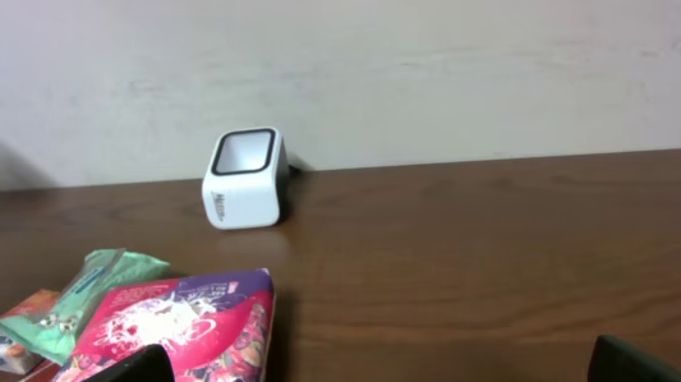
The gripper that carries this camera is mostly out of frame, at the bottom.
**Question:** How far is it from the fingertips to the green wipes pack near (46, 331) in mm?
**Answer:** 310

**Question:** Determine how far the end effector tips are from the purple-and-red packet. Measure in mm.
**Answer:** 215

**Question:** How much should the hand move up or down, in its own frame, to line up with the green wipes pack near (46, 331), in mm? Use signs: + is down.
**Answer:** 119

